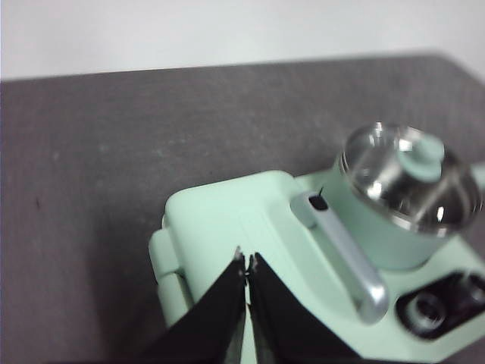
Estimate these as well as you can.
How far must I push the gripper forward so the fingertips line up with the flat griddle cover at (227, 227) in m?
0.210 m
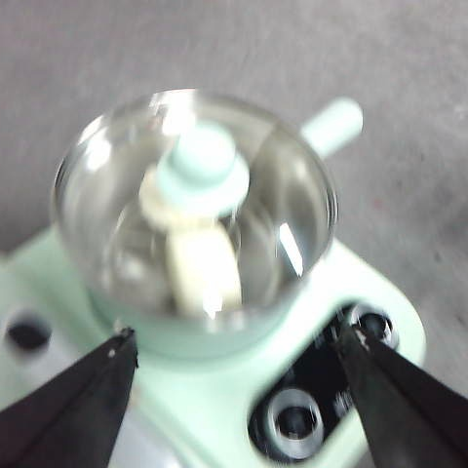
How far must I push the gripper forward so the fingertips line up with the steamer at (215, 341) in m?
0.086 m
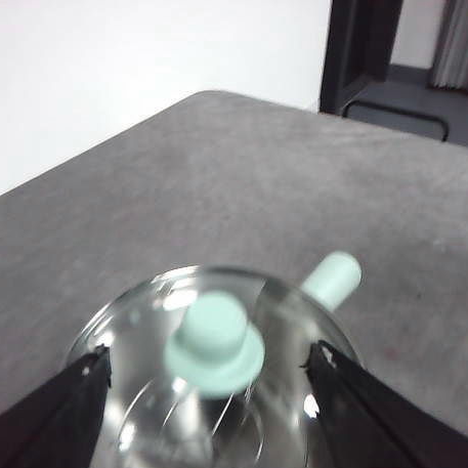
How far must I push the gripper forward so the fingertips line up with the lid knob at (214, 338) in m?
0.078 m
